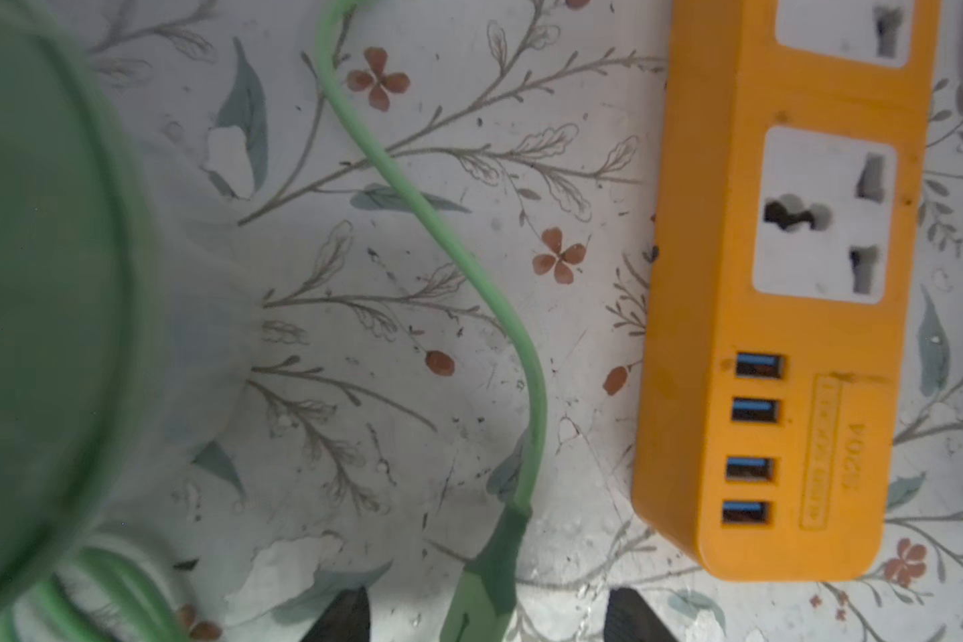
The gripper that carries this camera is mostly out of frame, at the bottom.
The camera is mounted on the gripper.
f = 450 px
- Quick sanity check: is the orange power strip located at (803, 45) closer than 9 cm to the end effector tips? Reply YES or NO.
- NO
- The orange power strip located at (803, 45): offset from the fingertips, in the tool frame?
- 6.4 cm right, 10.0 cm up, 4.8 cm forward
